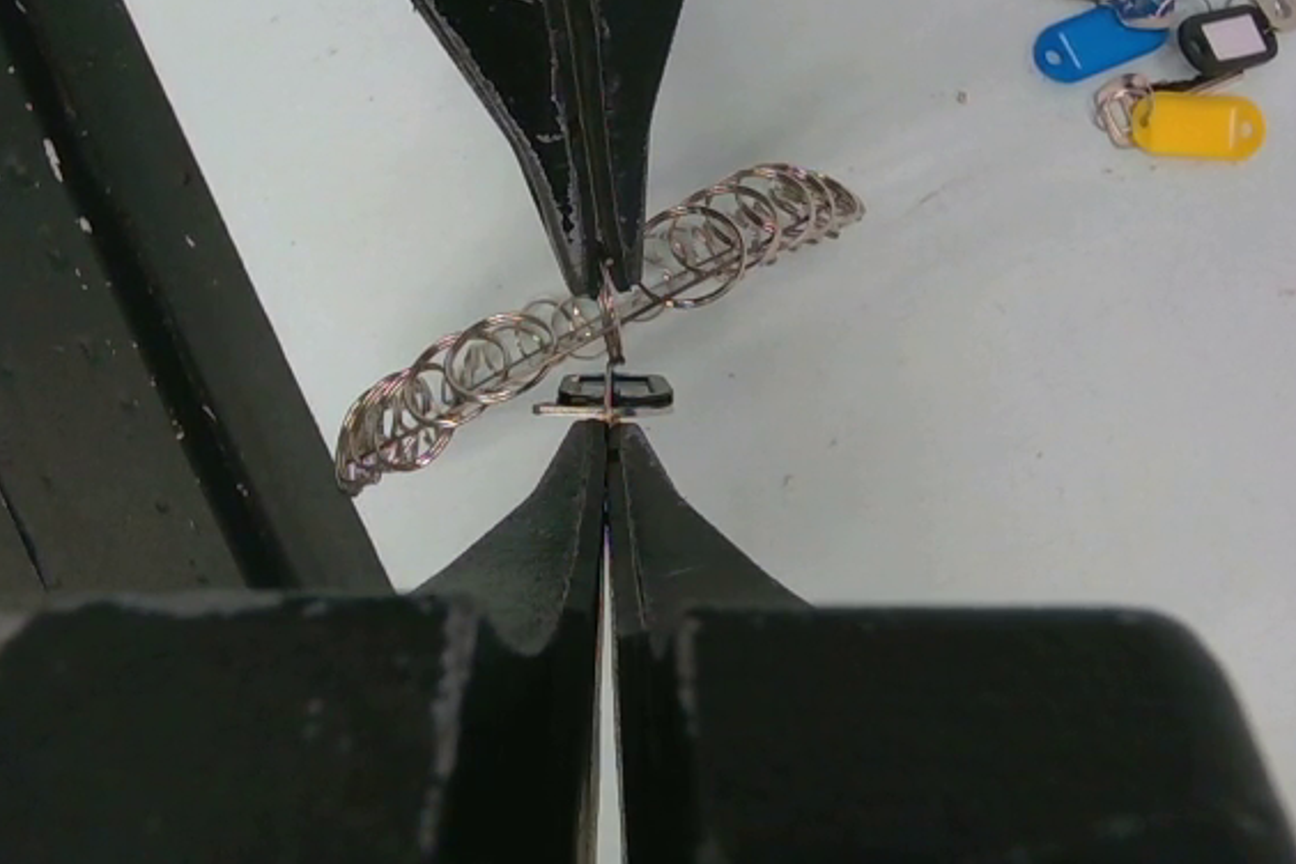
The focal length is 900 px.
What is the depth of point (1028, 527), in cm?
30.5
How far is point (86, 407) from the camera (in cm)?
29.7
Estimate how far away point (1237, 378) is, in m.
0.31
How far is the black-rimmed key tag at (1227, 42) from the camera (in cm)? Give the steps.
True span ≈ 2.2 cm
Opposite edges: (1221, 9), (1233, 72)
Span in the image = √((1233 - 1221)² + (72 - 9)²) = 64 px
Distance from the camera = focal length · true span / span in the image = 900 · 2.2 / 64 = 30.9 cm
